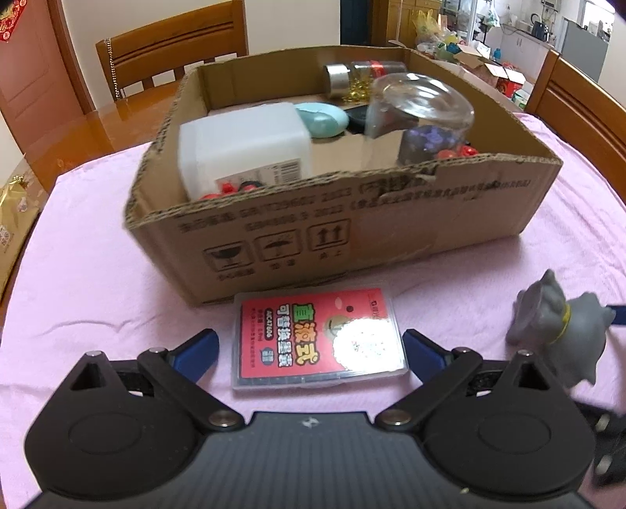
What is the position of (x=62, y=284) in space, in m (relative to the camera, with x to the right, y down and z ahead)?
(-0.203, 0.017, 0.174)

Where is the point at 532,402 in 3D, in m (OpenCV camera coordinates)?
(0.058, 0.036, 0.053)

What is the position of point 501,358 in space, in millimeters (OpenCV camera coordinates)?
(114, 56, 139)

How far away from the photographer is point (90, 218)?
0.703 feet

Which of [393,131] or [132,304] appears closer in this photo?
[393,131]

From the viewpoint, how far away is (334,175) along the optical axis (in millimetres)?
110

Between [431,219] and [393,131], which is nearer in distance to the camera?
[393,131]

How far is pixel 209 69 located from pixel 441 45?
3503 millimetres

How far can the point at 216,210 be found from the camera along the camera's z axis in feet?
0.351

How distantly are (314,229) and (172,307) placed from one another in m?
0.102

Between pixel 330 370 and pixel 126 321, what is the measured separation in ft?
0.427

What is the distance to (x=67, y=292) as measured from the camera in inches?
6.69

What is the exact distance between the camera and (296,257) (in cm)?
14.4

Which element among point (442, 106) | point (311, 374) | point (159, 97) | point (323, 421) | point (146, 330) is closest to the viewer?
point (323, 421)

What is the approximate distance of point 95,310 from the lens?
0.531 ft

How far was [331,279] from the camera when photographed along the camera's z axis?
0.169 metres

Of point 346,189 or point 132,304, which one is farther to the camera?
point 132,304

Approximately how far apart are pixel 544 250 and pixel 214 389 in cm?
25.8

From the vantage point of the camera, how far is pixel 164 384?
0.233 ft

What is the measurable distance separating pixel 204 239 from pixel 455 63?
345.3cm

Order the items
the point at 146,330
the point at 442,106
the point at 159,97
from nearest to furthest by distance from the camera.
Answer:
the point at 442,106 → the point at 146,330 → the point at 159,97

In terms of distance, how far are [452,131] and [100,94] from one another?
7.513ft

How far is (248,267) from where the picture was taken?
142 mm
